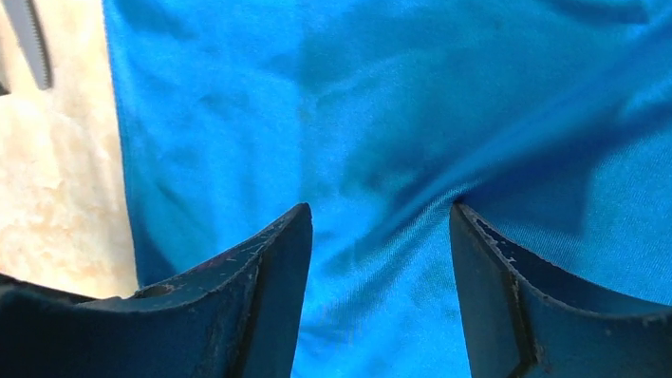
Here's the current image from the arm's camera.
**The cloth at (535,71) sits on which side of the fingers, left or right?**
Right

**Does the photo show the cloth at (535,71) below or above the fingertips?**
Above

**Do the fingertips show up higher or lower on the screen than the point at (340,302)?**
Higher

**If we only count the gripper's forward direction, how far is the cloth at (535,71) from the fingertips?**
Approx. 1.8cm

